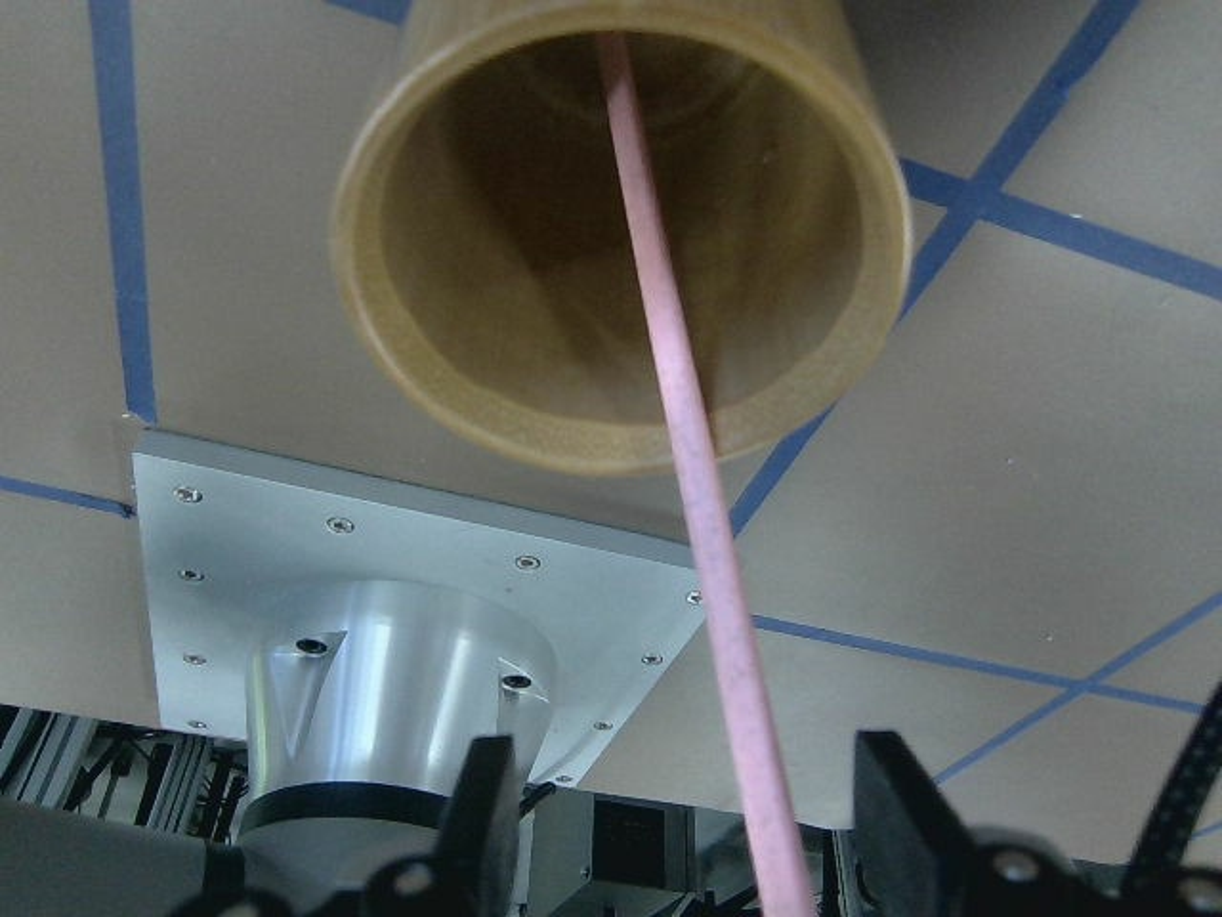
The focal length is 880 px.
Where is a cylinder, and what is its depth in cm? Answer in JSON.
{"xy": [482, 256], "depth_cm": 16.8}
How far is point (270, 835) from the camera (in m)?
0.35
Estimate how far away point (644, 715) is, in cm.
51.2
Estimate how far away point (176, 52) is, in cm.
22.9
